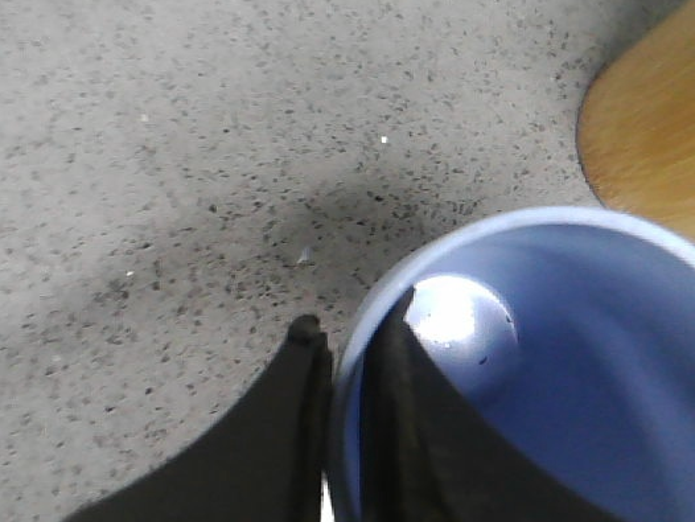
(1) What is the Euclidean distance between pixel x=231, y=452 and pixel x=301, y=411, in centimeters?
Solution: 1.4cm
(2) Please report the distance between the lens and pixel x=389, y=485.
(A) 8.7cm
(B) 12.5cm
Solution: (A) 8.7cm
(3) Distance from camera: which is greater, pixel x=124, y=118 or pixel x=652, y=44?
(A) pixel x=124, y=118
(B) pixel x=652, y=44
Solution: (A) pixel x=124, y=118
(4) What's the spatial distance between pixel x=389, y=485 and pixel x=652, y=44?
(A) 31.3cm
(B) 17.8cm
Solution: (B) 17.8cm
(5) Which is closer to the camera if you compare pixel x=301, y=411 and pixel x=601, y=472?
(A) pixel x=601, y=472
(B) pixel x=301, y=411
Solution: (B) pixel x=301, y=411
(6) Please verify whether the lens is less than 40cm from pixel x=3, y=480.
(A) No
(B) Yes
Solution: (B) Yes
